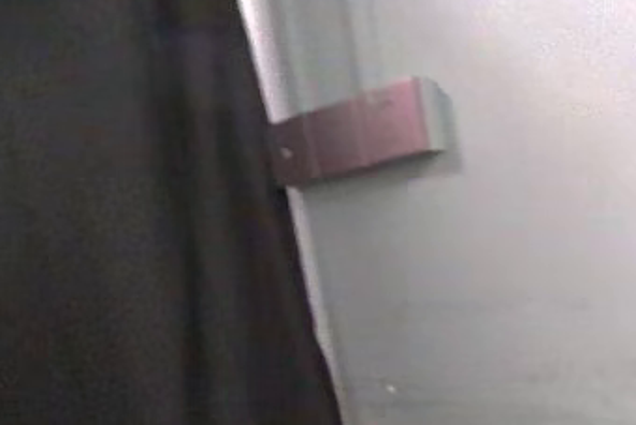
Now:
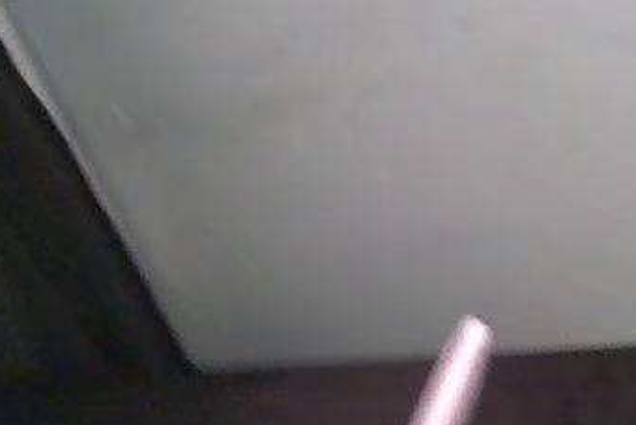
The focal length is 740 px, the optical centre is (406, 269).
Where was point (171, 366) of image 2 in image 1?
out of view
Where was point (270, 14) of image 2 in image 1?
[554, 341]
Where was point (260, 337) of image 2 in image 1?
out of view
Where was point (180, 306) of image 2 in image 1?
out of view
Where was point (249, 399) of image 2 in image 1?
out of view
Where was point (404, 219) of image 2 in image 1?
out of view
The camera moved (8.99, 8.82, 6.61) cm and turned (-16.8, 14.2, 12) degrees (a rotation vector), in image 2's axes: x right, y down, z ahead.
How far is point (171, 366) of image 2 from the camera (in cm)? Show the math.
In image 1: out of view, so can't triangulate
Depth by eye ≈ 104.4 cm
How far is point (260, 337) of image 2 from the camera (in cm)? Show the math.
In image 1: out of view, so can't triangulate
Depth by eye ≈ 101.8 cm
